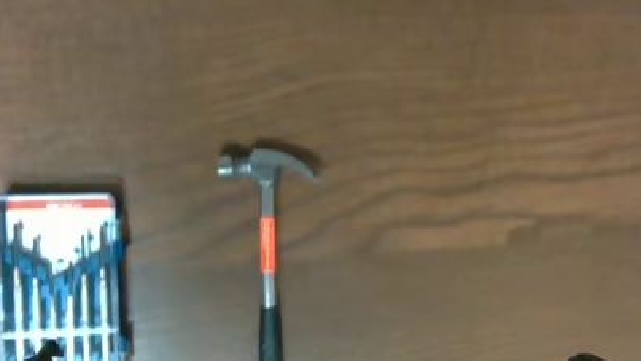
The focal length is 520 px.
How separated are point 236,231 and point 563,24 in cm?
27.4

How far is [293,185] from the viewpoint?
347 millimetres

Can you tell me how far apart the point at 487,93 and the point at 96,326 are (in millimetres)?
307

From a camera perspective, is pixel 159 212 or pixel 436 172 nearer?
pixel 159 212

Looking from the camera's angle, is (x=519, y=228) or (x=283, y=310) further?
(x=519, y=228)

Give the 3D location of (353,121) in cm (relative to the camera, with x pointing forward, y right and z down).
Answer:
(35.3, 2.2, -3.9)

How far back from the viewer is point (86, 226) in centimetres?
32.0

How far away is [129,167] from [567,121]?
30.8cm

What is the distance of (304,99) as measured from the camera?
0.346 m

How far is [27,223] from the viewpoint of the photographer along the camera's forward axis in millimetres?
314

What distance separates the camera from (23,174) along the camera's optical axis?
31.6 cm

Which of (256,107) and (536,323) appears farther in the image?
(536,323)

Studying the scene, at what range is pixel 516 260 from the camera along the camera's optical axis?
379 millimetres

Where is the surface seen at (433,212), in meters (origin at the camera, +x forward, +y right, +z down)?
(0.366, 0.080, 0.023)

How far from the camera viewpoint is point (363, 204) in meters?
0.356

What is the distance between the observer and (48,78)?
0.317 m

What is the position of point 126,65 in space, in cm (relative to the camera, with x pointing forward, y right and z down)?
(32.5, -12.2, -7.2)

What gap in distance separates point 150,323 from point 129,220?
0.229 feet

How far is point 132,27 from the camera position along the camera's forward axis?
32.5 centimetres

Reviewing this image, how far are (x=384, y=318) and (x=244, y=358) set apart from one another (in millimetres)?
101

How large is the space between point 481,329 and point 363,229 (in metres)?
0.118
